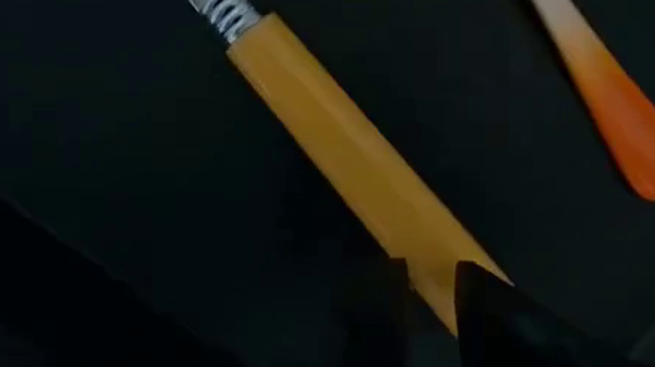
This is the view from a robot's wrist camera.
What lateral correction lines the TCP up with the handle @ x=411, y=223? Left: 0.6 cm
What depth would a depth sensor at the camera report for the handle @ x=411, y=223? 10.2 cm
Tell me whether the hand should shift up or down, as the wrist camera sees it, to point at the handle @ x=411, y=223. Up
